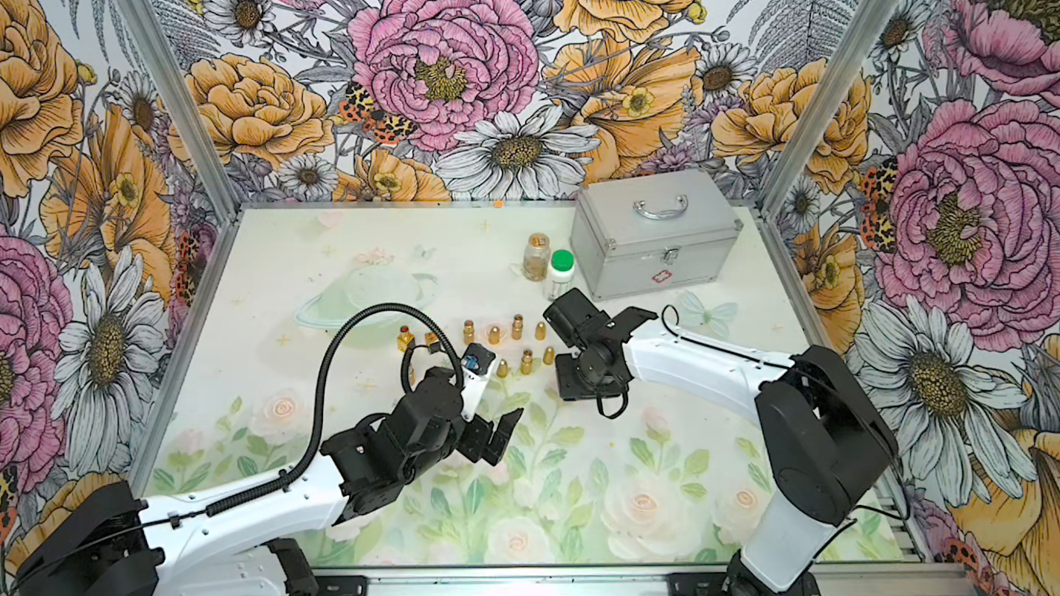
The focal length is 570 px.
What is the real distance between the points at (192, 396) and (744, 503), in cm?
89.3
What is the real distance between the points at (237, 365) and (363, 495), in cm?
51.9
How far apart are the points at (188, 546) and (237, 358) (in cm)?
58.6
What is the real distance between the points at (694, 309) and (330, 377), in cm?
71.6
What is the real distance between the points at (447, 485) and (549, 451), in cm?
16.8
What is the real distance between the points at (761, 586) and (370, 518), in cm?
51.7
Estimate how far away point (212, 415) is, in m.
0.932
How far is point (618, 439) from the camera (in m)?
0.908
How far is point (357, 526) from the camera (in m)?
0.824
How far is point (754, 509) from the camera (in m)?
0.838
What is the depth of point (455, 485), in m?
0.861
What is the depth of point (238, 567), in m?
0.592
